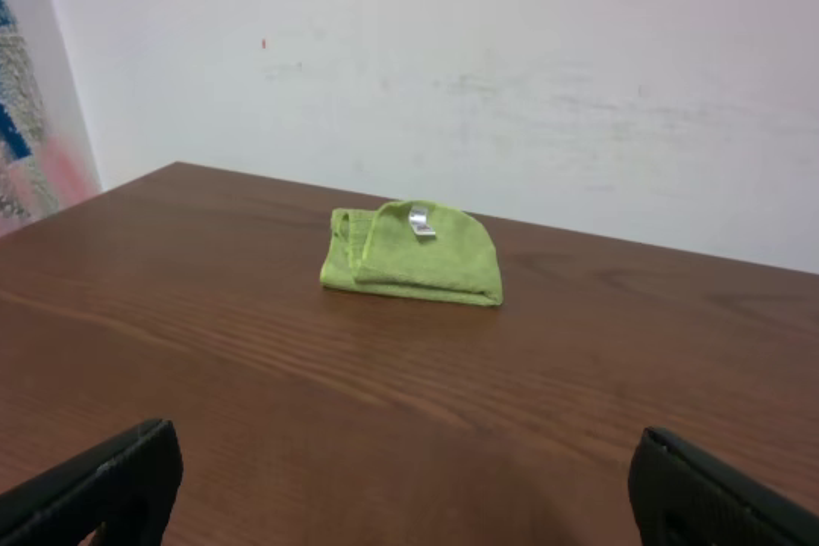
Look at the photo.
As seen in the picture, which way should the gripper move horizontally to make room between itself and the small white tag? Answer: left
Left or right: which lateral move takes the gripper away from the green cloth at column 387, row 263? Answer: right
Does pushing the gripper 90 centimetres ahead make its fingertips overshoot the small white tag? Answer yes or no. Answer: yes
